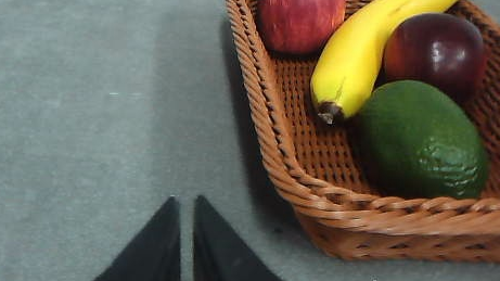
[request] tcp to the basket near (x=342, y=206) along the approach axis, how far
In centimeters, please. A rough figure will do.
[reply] 7 centimeters ahead.
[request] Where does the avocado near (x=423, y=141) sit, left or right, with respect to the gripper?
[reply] Easy: right.
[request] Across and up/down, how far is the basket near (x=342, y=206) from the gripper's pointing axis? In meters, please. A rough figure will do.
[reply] It's 0.06 meters to the right and 0.04 meters down.
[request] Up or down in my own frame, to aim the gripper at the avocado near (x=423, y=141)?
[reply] The gripper should go down.
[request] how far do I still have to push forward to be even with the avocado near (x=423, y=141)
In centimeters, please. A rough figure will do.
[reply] Close to 12 centimeters.
